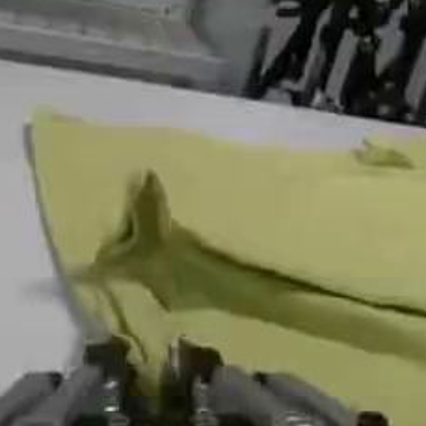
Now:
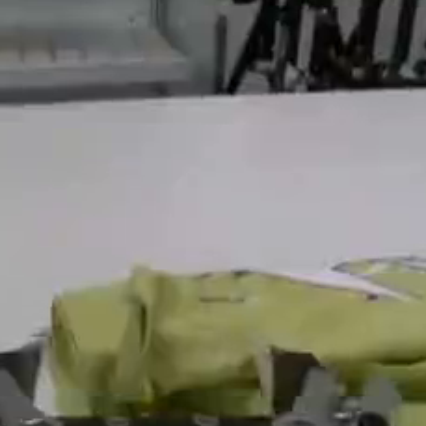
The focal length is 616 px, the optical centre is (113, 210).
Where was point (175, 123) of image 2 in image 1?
[216, 120]
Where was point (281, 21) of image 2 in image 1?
[319, 42]
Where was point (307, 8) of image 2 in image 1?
[349, 34]
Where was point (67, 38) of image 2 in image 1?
[98, 15]
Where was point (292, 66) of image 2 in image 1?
[321, 90]
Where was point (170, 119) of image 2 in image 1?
[210, 115]
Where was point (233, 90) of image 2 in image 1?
[253, 103]
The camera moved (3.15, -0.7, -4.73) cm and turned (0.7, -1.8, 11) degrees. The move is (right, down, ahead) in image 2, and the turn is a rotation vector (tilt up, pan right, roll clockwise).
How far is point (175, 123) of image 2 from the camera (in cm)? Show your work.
In image 1: (216, 120)
Lens distortion: small
Corrected for the turn = (216, 120) rotated by (-0.7, 1.8, -11) degrees = (217, 107)
Disparity in x = 217 - 175 = 42 px
Pixels from centre = 217 - 113 = 104 px
Depth = (focal length × move right - pixels from centre × move ahead) / disparity = (616 × 3.15 - 104 × (-4.73)) / 42 = (1940.4 - (-491.92)) / 42 = 2432.32 / 42 = 57.9 cm
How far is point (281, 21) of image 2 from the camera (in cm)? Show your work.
In image 1: (319, 42)
Lens distortion: small
Corrected for the turn = (319, 42) rotated by (-0.7, 1.8, -11) degrees = (304, 10)
Disparity in x = 304 - 281 = 23 px
Pixels from centre = 304 - 113 = 191 px
Depth = (focal length × move right - pixels from centre × move ahead) / disparity = (616 × 3.15 - 191 × (-4.73)) / 23 = (1940.4 - (-903.43)) / 23 = 2843.83 / 23 = 123.6 cm
